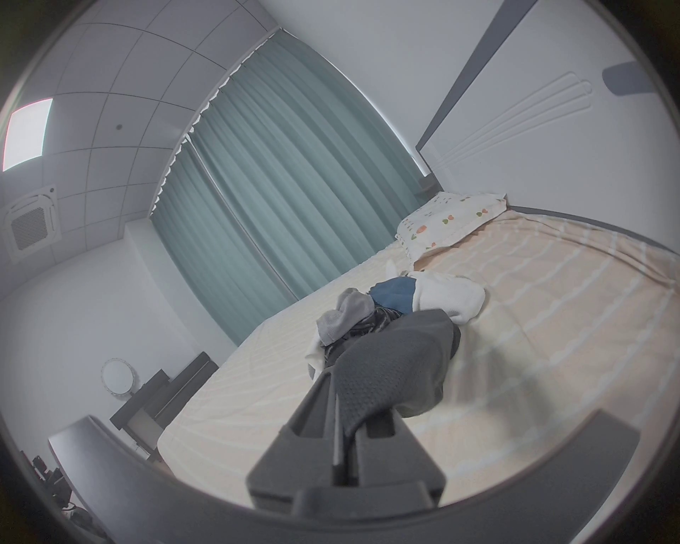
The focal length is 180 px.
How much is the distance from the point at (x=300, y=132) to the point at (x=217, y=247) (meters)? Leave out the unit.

1.62

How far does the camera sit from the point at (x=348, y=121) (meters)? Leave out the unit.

1.29

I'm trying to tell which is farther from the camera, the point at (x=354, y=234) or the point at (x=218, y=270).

point at (x=218, y=270)

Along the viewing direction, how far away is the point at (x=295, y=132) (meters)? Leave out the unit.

1.38

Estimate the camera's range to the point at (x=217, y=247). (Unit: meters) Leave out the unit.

2.02

